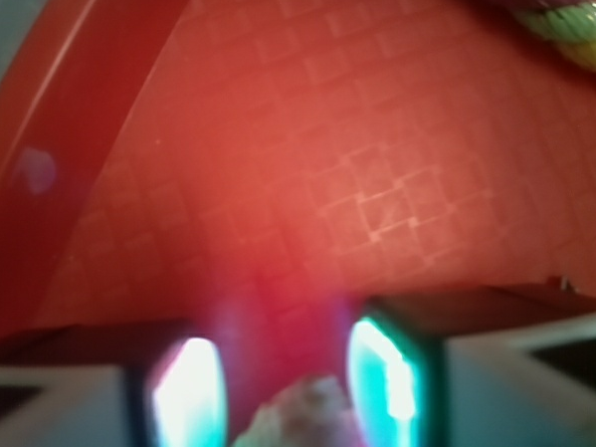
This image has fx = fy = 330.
**Tell me the distance from the camera to the spot at pixel [575, 172]. Use centimetres.**
8.5 cm

**Tell me the distance from the camera to the spot at pixel [337, 220]. Use centimetres.**
8.3 cm

**Camera-to-spot at pixel [114, 297] range, in centimetres?**
8.2 cm

**Please report the distance between the lens and the spot at pixel [410, 114]. Use centimetres.**
8.5 cm

**Judging from the image, how far is the spot at pixel [422, 45] from the spot at pixel [114, 297], in centimetres?**
10.4 cm

**Give the 3D distance separating the spot at pixel [337, 220] and the spot at pixel [410, 114]. Use centimetres.**
3.3 cm

**Check: the spot at pixel [494, 167] nearer than 20 cm to camera? (yes/no)**
Yes

**Please verify whether the lens is less than 20 cm from the spot at pixel [244, 274]. (yes/no)**
Yes

